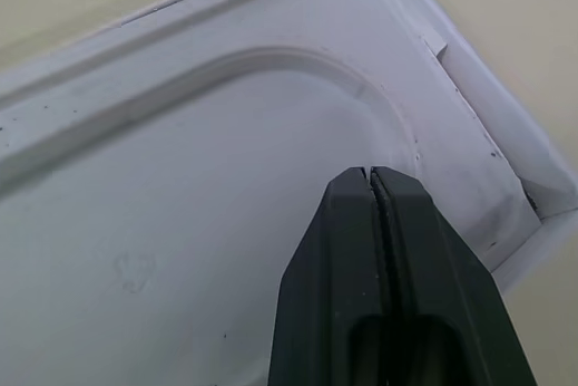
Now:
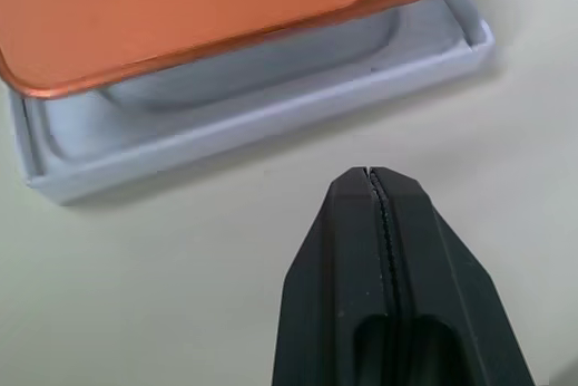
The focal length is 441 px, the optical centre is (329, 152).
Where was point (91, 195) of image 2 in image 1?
out of view
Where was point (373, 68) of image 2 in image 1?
hidden
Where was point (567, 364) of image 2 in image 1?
out of view
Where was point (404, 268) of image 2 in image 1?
on the gripper
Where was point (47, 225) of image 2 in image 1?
out of view
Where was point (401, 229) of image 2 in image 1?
on the gripper
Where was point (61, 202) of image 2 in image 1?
out of view
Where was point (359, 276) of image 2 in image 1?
on the gripper
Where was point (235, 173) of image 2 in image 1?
out of view
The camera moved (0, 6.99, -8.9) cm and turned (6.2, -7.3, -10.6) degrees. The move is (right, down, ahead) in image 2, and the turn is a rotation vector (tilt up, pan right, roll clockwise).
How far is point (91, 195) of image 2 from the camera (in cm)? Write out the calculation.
Same point in image 1: out of view, so can't triangulate
Estimated depth: about 16.1 cm
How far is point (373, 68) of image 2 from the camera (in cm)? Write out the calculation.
Same point in image 1: hidden, so can't triangulate
Estimated depth: about 19.8 cm
